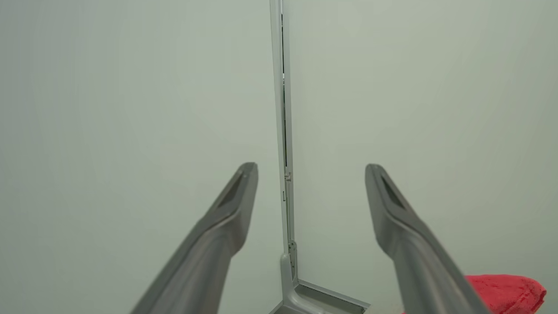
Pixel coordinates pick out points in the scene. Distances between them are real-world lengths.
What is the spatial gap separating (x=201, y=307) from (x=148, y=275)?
0.60 meters

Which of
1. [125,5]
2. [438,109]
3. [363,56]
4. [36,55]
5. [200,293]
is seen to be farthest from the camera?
[363,56]

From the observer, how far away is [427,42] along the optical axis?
663mm

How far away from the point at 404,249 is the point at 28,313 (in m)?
0.58

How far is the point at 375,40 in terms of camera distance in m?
0.74

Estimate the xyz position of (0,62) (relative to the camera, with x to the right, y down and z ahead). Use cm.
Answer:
(-37.5, -12.7, 37.4)

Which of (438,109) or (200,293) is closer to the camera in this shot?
(200,293)

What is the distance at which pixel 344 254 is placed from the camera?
90.5 centimetres

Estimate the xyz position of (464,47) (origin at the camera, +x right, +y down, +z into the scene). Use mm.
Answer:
(453, -268, 617)

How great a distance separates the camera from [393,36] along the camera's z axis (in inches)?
27.84

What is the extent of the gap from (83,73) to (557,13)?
92.7cm

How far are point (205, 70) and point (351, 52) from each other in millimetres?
422

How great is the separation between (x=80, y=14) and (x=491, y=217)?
3.139 feet

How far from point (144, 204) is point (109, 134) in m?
0.15

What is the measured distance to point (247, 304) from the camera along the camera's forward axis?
811 mm

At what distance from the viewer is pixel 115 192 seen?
0.51m

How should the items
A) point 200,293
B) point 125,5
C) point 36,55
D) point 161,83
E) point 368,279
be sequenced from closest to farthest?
point 200,293 < point 36,55 < point 125,5 < point 161,83 < point 368,279

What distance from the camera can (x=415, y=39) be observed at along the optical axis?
0.68 metres

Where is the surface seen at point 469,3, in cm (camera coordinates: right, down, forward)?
(45.2, -36.5, 59.3)

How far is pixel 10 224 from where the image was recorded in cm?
39.8

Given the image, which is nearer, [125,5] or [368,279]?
[125,5]

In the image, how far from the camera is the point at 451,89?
0.65 m

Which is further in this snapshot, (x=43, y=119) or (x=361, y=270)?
(x=361, y=270)
